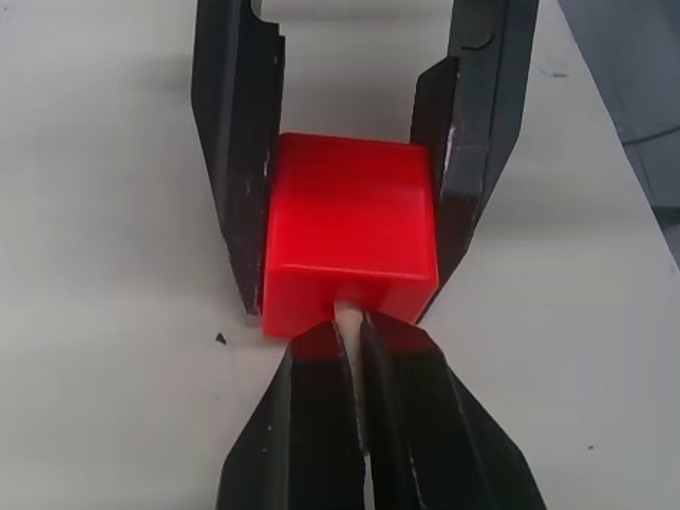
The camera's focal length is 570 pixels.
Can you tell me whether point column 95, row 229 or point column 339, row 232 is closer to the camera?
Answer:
point column 339, row 232
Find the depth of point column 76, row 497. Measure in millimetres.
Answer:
92
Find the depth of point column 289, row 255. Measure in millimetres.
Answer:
91
